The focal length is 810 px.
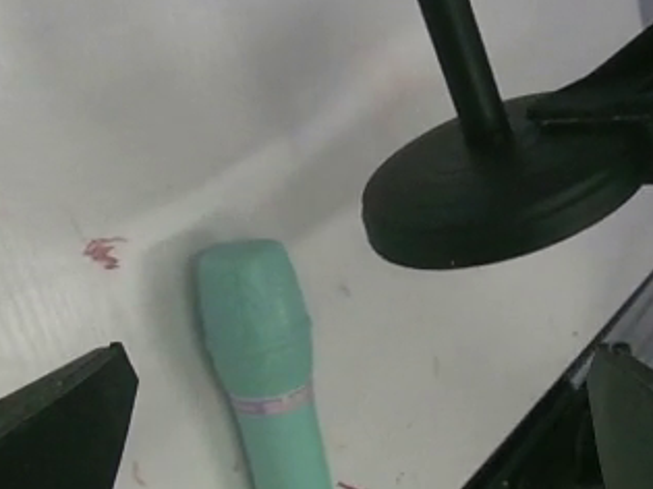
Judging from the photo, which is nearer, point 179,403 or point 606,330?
point 179,403

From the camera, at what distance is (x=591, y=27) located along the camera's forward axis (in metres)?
0.63

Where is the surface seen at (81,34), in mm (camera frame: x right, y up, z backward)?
(-93, 80, -320)

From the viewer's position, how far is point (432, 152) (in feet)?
0.98

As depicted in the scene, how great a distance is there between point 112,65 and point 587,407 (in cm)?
43.9

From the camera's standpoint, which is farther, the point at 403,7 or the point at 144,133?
the point at 403,7

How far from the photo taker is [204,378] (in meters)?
0.36

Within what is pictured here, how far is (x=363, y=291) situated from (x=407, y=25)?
0.506 ft

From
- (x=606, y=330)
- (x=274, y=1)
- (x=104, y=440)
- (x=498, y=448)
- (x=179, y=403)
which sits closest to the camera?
(x=104, y=440)

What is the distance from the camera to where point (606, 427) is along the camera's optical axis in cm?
13.4

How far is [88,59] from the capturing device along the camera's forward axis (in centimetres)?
32.2

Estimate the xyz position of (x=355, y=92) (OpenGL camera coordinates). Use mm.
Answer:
(16, 80, -432)

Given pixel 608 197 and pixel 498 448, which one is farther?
pixel 498 448

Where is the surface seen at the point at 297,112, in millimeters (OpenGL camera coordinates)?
(-13, 64, -401)

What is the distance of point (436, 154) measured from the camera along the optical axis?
0.29 meters

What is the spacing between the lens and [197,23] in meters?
0.36

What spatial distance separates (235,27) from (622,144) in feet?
0.62

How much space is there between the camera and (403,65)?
46.1 centimetres

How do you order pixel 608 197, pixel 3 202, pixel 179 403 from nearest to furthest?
pixel 608 197, pixel 3 202, pixel 179 403

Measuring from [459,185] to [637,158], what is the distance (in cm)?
6.0

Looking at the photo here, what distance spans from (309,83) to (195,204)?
0.09m

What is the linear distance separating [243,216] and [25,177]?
10.3 centimetres

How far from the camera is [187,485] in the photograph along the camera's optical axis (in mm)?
351
